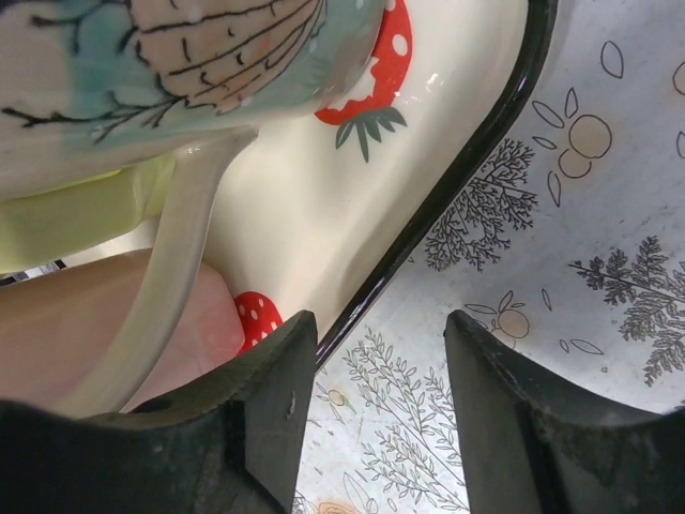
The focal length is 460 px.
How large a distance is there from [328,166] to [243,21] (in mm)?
79

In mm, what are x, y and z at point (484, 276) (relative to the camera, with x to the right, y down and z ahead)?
(45, 6, 142)

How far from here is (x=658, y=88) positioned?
3.92 inches

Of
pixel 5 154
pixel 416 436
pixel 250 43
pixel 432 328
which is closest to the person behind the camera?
pixel 5 154

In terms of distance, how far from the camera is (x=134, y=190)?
0.397 ft

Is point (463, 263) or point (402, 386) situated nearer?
point (463, 263)

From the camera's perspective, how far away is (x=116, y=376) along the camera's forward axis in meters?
0.105

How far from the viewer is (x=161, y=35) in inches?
2.97

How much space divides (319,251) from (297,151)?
0.038 meters

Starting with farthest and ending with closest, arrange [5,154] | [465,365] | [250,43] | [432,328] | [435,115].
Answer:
1. [432,328]
2. [435,115]
3. [465,365]
4. [250,43]
5. [5,154]

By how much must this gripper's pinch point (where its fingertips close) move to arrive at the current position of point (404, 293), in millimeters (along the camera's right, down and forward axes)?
(9, -7, 15)

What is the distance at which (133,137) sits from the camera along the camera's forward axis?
0.087 metres

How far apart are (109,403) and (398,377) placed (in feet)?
0.346

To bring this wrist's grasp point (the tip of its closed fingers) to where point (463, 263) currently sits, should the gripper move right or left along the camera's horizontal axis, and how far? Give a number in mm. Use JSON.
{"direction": "right", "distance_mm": 26}

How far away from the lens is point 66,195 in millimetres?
106

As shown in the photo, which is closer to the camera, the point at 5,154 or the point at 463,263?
the point at 5,154

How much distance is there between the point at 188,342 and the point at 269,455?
10.6 centimetres

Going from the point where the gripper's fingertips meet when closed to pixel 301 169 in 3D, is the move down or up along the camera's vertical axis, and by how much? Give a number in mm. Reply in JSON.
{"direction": "up", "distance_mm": 52}

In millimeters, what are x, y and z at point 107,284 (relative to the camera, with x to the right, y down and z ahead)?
(-85, 10, 175)

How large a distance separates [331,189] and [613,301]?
97 mm

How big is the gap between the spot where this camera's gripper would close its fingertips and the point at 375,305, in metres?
0.024

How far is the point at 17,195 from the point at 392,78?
97 millimetres

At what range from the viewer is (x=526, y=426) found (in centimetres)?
6.4

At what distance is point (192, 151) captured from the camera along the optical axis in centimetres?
11.6

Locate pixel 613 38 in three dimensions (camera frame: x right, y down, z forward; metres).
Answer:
(0.063, -0.051, 0.102)

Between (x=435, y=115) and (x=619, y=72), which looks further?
(x=435, y=115)

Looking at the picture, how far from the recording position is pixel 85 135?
78 millimetres
